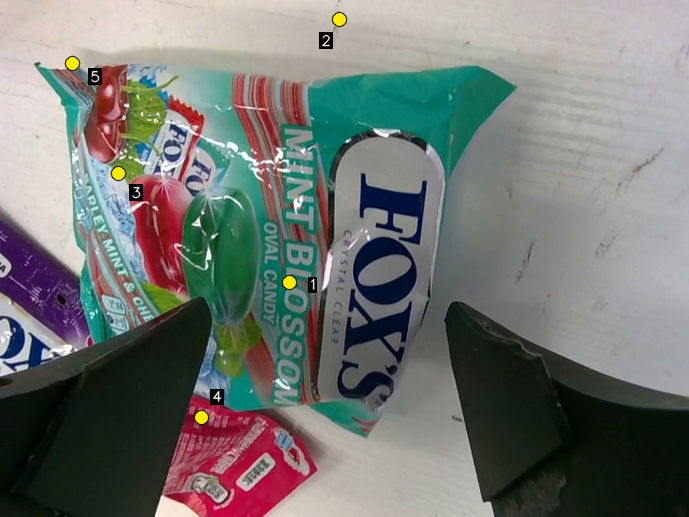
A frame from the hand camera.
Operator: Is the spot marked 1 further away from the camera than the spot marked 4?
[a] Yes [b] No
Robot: [b]
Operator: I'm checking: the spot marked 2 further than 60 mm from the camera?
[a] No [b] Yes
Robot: [b]
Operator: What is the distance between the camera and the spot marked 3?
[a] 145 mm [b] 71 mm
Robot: [a]
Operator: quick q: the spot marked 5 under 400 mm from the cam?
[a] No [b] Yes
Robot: [b]
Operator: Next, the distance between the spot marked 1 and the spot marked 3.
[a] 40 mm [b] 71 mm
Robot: [b]
